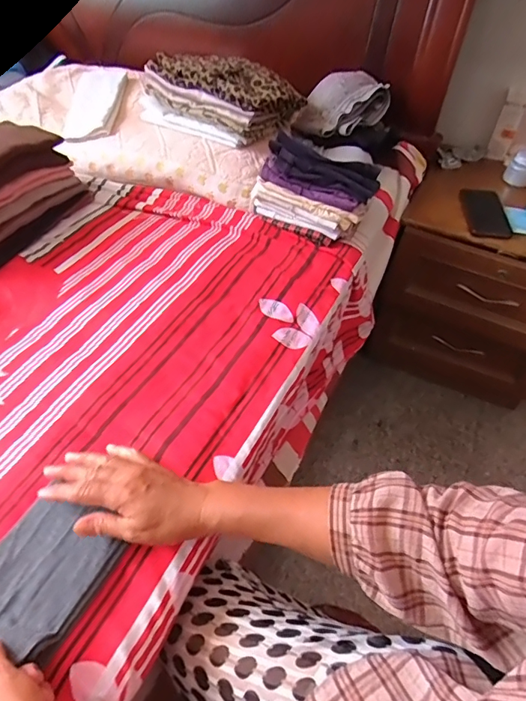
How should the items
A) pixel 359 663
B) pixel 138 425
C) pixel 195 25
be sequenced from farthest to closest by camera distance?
pixel 195 25 > pixel 138 425 > pixel 359 663

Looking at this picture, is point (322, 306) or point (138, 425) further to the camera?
point (322, 306)

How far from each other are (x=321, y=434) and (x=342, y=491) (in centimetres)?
67.9

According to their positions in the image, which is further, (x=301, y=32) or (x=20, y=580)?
(x=301, y=32)

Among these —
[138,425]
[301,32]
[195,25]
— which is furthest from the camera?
[195,25]

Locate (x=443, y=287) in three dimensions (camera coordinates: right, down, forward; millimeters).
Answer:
(374, -130, 947)

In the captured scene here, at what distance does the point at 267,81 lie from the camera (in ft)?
2.831

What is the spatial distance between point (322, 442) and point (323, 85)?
775 millimetres

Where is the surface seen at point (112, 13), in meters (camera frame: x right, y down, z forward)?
(-0.393, -0.879, 1.188)

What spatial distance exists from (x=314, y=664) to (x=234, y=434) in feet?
0.828

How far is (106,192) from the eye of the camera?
0.905m

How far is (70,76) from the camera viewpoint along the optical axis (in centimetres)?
109.4

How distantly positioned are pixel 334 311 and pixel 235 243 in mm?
214

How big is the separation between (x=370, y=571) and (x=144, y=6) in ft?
4.515

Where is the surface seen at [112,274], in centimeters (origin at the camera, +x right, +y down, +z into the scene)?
(-24.6, -12.4, 74.3)

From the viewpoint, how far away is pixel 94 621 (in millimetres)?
423

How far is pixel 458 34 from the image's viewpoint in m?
0.826

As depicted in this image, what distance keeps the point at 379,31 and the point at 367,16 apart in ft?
0.118

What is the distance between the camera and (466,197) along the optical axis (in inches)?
36.74

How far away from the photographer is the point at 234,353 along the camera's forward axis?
64.3 cm

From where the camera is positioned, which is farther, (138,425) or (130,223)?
(130,223)

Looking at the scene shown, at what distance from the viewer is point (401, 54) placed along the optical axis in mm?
920

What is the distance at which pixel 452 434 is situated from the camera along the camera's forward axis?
112.0 centimetres
